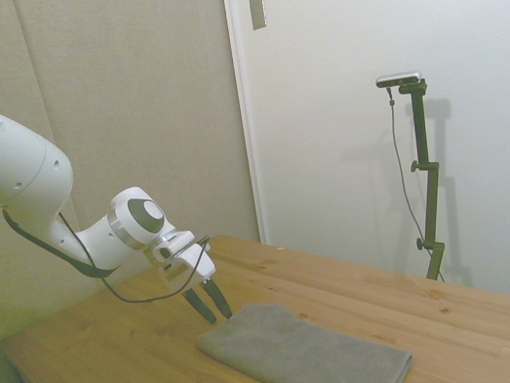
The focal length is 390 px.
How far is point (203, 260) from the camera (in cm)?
78.7
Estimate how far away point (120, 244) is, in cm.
72.9
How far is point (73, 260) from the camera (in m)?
0.704
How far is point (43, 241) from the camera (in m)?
0.637
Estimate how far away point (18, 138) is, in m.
0.506
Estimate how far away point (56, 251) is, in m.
0.668
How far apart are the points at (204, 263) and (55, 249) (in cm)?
26.7
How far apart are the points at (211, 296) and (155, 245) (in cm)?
15.9
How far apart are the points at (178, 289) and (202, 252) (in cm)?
15.1
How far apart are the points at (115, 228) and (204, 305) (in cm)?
29.1
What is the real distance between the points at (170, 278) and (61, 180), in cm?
40.1
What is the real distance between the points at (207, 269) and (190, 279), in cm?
6.3
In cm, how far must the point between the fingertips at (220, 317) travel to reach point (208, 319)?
4.3
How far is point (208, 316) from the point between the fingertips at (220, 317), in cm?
4.3
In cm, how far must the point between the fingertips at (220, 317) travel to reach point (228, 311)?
4.8
